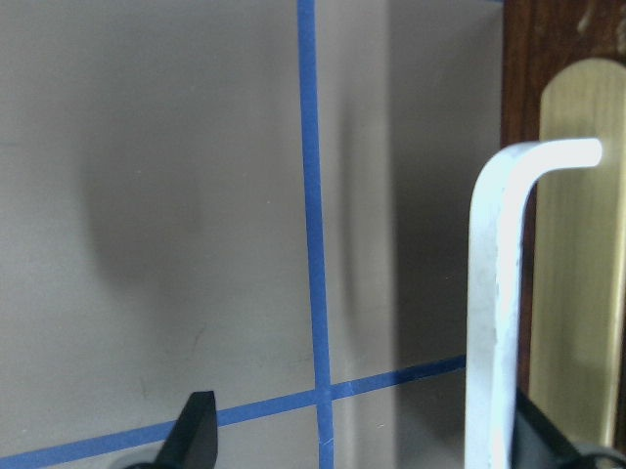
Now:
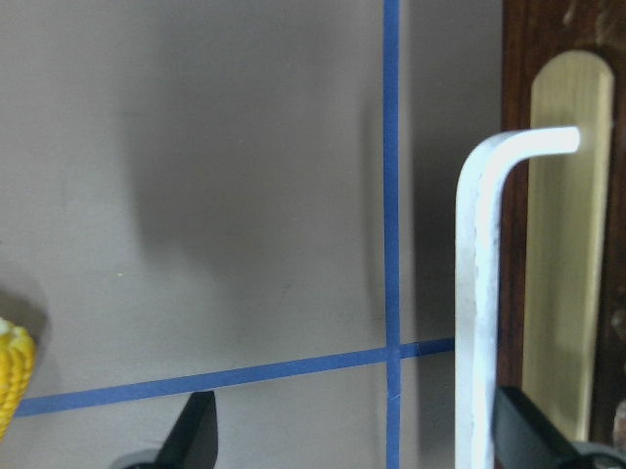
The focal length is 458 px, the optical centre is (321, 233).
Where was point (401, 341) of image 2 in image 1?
[332, 381]
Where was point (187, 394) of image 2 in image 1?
[86, 460]
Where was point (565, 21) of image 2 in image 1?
moved
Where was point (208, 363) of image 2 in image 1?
[111, 423]
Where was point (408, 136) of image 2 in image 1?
[330, 162]
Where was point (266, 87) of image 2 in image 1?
[167, 111]
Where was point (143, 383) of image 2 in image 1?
[30, 452]
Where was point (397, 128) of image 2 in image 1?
[318, 154]
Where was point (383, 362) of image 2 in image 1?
[313, 406]
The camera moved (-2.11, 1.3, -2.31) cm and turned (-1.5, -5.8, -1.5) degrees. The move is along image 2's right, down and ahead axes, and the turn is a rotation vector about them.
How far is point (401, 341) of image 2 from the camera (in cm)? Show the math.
In image 1: (332, 381)
Lens distortion: small
Corrected for the turn = (332, 381) rotated by (1.5, 5.8, 1.5) degrees = (375, 370)
Shift in y = 370 - 341 = 29 px
Pixels from centre = 370 - 233 = 137 px
Depth = (focal length · move down - pixels from centre · move ahead) / shift = (458 · 1.3 - 137 · (-2.31)) / 29 = (595.4 - (-316.47)) / 29 = 911.87 / 29 = 31.4 cm
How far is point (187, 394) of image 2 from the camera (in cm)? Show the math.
In image 1: (86, 460)
Lens distortion: small
Corrected for the turn = (86, 460) rotated by (1.5, 5.8, 1.5) degrees = (139, 430)
Shift in x = 139 - 187 = -48 px
Pixels from centre = 139 - 321 = -182 px
Depth = (focal length · move right - pixels from centre · move ahead) / shift = (458 · (-2.11) - (-182) · (-2.31)) / (-48) = (-966.38 - 420.42) / (-48) = -1386.8 / (-48) = 28.9 cm
